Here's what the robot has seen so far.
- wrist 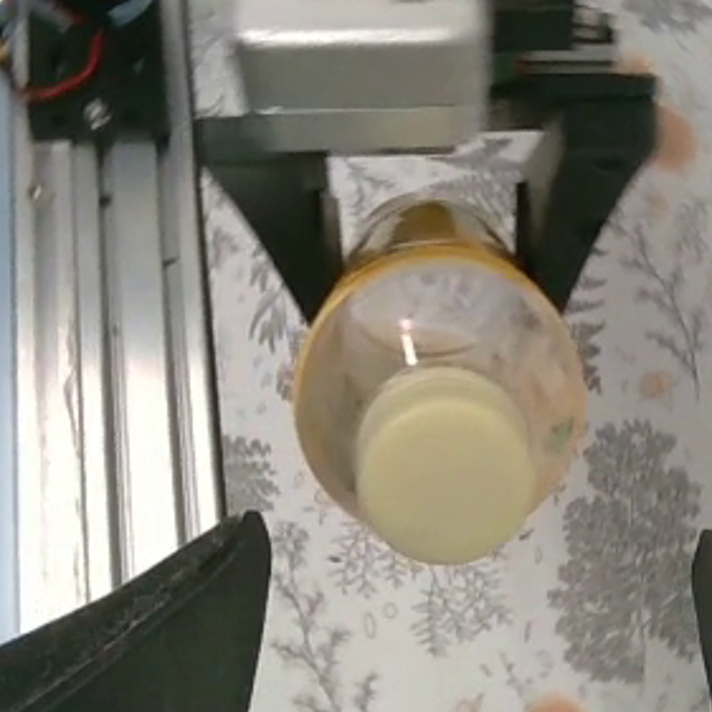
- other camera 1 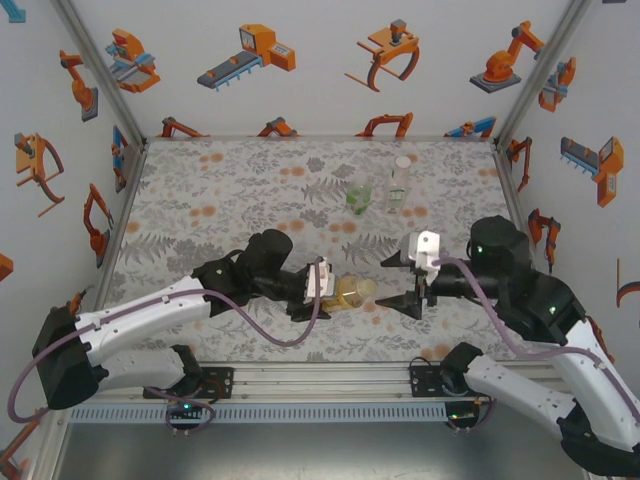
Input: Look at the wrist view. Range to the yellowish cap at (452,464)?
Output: 16.2 centimetres
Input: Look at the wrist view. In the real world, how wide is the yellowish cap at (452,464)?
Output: 2.9 centimetres
